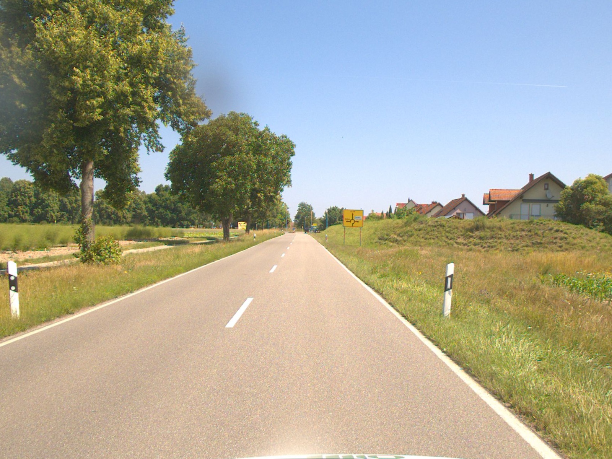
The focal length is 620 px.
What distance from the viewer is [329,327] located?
962cm

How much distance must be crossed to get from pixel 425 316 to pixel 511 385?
13.8 feet

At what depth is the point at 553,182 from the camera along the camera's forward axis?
7161 centimetres

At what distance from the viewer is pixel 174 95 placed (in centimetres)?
2119

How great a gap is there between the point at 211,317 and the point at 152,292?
5.01 meters

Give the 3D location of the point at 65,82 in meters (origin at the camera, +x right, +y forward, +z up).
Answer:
(-6.85, 17.75, 3.99)

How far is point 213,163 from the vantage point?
54.9m

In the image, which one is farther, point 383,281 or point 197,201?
point 197,201

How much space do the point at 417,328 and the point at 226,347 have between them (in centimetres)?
330

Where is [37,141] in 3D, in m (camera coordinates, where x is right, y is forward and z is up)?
(-8.33, 19.40, 2.60)

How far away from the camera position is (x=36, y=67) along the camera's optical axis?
1821cm

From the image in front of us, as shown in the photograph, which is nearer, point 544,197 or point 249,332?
point 249,332

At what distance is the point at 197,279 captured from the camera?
18.5 meters

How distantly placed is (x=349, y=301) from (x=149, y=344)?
19.2 ft

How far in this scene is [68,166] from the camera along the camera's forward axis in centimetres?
2036

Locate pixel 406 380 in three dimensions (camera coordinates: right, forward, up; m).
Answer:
(1.03, 6.33, -1.48)

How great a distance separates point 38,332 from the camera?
9.34 metres

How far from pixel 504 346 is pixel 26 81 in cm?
1588

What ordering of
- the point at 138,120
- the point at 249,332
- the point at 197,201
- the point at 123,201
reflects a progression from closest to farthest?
the point at 249,332
the point at 138,120
the point at 123,201
the point at 197,201

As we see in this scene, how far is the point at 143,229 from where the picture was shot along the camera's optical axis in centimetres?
6402

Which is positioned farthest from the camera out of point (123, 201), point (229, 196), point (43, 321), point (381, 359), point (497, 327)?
point (229, 196)

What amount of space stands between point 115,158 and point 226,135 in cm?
3291

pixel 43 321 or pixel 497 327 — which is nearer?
pixel 497 327
